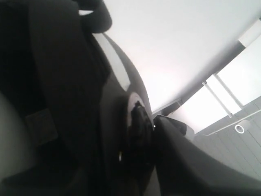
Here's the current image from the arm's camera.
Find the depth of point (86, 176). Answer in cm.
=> 6.8 cm
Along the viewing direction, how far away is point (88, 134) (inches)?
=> 3.4 in
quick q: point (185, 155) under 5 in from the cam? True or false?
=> True
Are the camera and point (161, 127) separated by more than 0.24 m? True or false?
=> False
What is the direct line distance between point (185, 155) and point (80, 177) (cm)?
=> 3.8 cm
